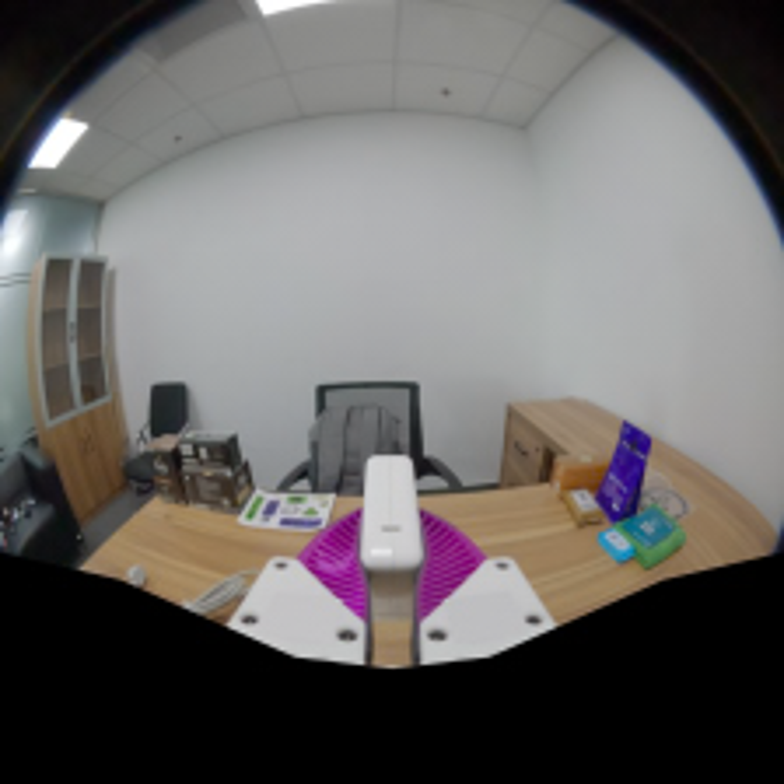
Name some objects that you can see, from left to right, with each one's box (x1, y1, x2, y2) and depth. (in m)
1. black office chair: [122, 382, 189, 494], 1.605 m
2. dark cardboard box: [147, 438, 182, 480], 0.521 m
3. dark cardboard box: [154, 476, 189, 504], 0.538 m
4. dark cardboard box: [178, 430, 242, 469], 0.526 m
5. white cable: [182, 570, 259, 616], 0.290 m
6. dark cardboard box: [182, 462, 256, 511], 0.539 m
7. sticker sheet: [238, 490, 336, 532], 0.590 m
8. black office chair: [276, 382, 462, 490], 1.202 m
9. gray backpack: [308, 406, 406, 497], 1.049 m
10. wooden cabinet: [500, 402, 567, 486], 1.101 m
11. orange cardboard box: [550, 455, 612, 497], 0.583 m
12. blue packet: [595, 420, 651, 522], 0.470 m

